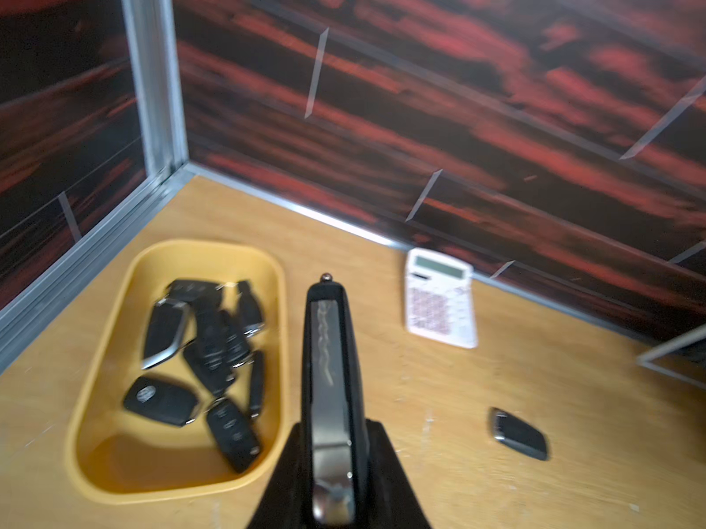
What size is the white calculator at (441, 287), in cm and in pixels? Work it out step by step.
True size ≈ 15.0 cm
Endpoints: (441, 253), (441, 341)
Size in the image = 341 - 253 = 88 px
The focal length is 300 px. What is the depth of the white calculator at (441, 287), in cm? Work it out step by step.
Depth = focal length · true size / size in the image = 300 · 15.0 / 88 = 51.1 cm
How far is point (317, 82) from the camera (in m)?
0.424
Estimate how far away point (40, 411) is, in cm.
27.4
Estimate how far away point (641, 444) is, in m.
0.456
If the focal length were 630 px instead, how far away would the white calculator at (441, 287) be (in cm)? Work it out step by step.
Depth = focal length · true size / size in the image = 630 · 15.0 / 88 = 107.4 cm
